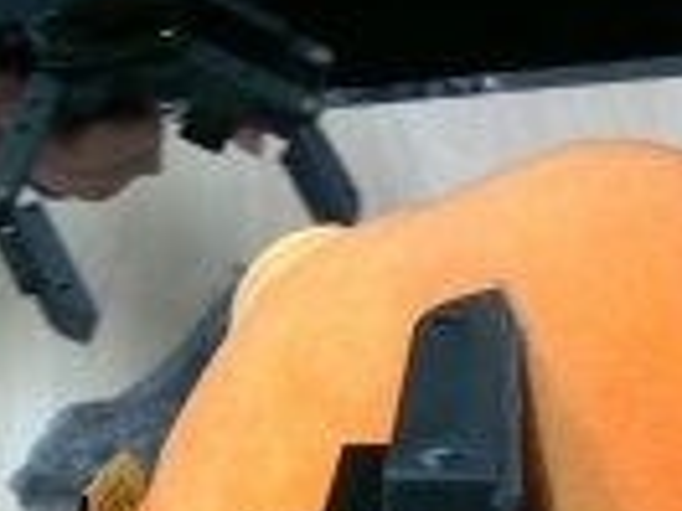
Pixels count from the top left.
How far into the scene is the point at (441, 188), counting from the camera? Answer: It's roughly 552 millimeters from the lens.
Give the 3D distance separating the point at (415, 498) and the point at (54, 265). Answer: Approximately 283 millimeters.
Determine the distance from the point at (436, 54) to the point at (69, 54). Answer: Estimated: 821 millimeters.
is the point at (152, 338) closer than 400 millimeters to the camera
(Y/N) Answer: N
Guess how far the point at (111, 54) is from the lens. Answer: Maybe 376 millimeters.
